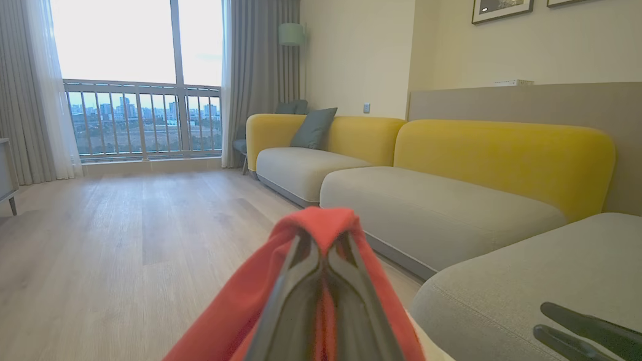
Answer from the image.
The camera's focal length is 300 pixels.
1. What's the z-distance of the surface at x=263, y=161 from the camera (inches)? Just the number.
110.6
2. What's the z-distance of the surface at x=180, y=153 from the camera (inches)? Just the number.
147.7
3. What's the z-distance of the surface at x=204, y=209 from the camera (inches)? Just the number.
86.6
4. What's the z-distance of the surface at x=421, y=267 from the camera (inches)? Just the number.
47.9
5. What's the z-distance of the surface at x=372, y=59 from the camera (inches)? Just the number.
110.1
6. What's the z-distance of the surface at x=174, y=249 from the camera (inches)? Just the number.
61.2
